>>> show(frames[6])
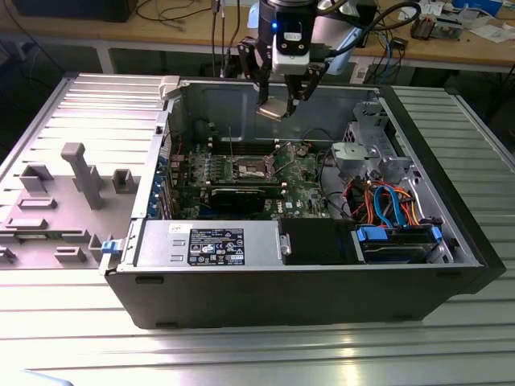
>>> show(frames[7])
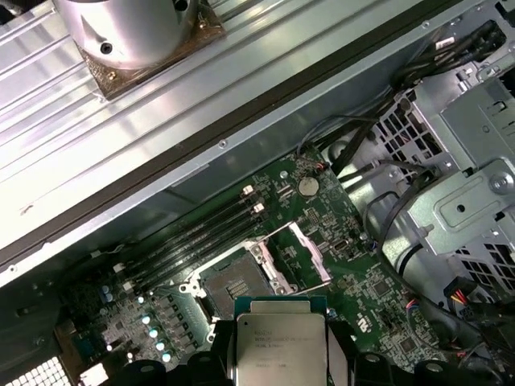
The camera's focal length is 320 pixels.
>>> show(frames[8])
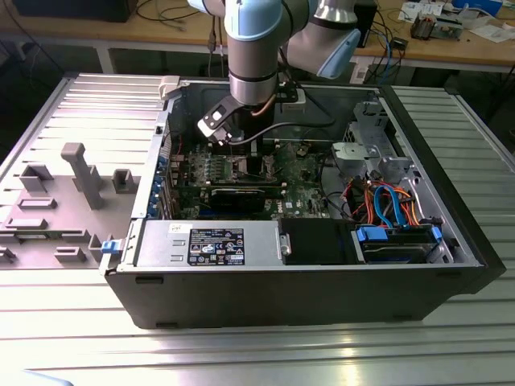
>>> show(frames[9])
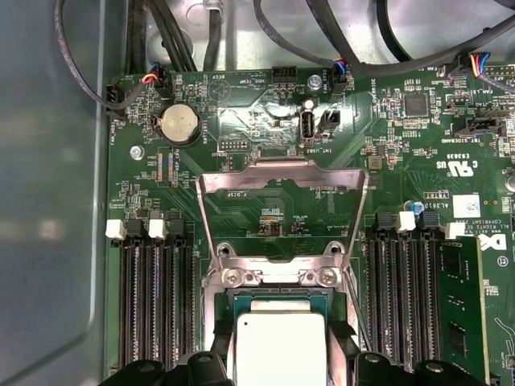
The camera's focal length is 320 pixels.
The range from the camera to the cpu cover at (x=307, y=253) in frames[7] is 31.9 cm.
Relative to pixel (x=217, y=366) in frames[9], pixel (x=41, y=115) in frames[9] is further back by 2.5 cm.
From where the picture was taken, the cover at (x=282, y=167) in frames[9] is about 16.0 cm away.
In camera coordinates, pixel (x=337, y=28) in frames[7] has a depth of 36.6 cm.
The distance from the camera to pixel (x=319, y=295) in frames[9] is 15.3 cm.
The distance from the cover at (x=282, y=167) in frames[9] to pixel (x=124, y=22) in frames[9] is 13.2 cm.
